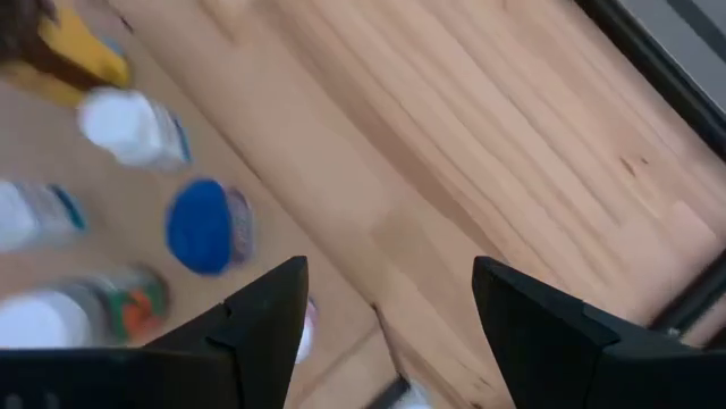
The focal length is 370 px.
- the white-capped bottle at pixel column 129, row 125 height off gripper centerline, wrist view: 2 cm up
- remaining stroke from fingertips to the white-capped bottle at pixel column 129, row 125: 17 cm
- end effector tip to the white cap at pixel column 18, row 220 distance: 30 cm
- the white-capped bottle at pixel column 129, row 125 horizontal offset from tool tip: 17 cm to the left
